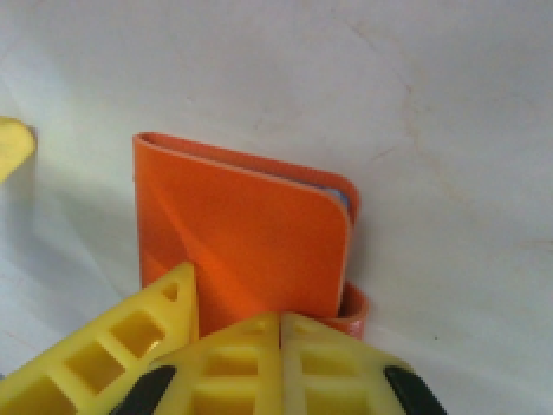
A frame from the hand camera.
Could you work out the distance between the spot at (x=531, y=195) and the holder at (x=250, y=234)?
roughly 6.5 centimetres
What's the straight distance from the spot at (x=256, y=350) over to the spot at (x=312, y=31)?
roughly 7.4 centimetres
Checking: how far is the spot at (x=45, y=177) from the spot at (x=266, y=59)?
roughly 11.8 centimetres
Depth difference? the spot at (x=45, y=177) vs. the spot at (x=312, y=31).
roughly 6.7 centimetres
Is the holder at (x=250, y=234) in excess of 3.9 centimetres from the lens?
yes
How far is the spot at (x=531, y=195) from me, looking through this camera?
roughly 7.2 centimetres
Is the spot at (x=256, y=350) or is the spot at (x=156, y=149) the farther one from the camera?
the spot at (x=156, y=149)
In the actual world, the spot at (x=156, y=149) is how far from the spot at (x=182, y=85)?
roughly 2.2 centimetres
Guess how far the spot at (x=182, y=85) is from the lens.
roughly 10.2 centimetres
